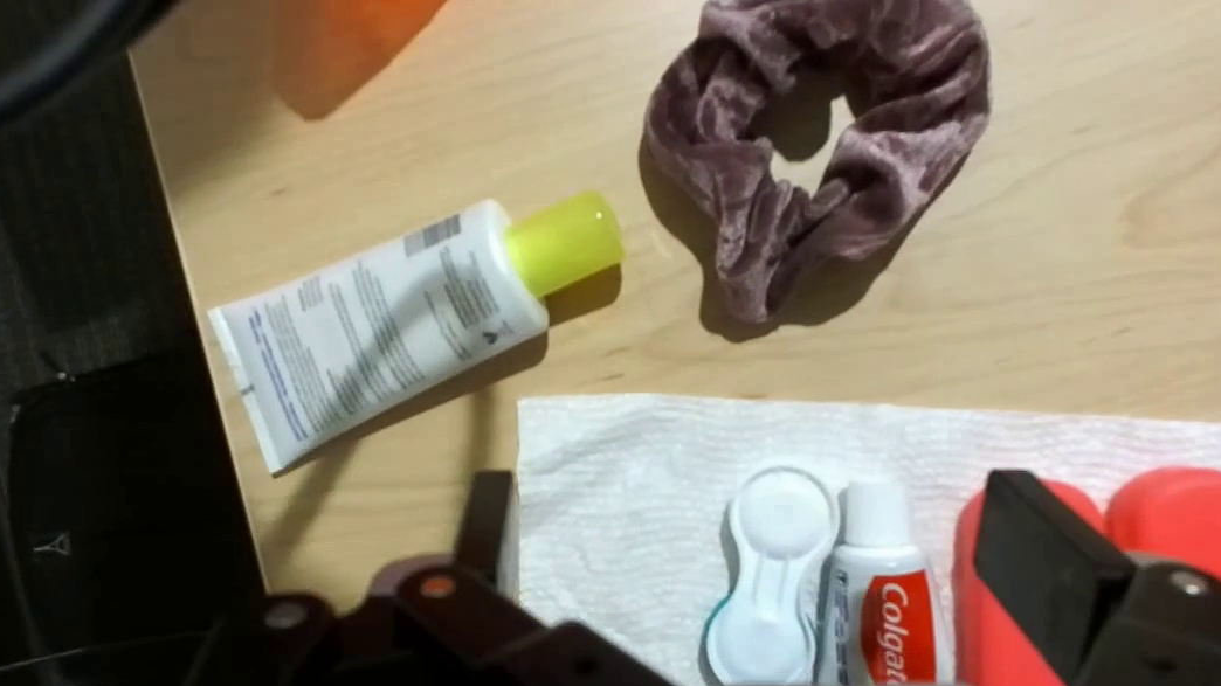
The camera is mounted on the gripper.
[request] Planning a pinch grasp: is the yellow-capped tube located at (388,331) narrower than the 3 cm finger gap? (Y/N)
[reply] N
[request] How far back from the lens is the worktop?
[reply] 24.0 cm
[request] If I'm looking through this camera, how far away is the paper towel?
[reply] 25.5 cm
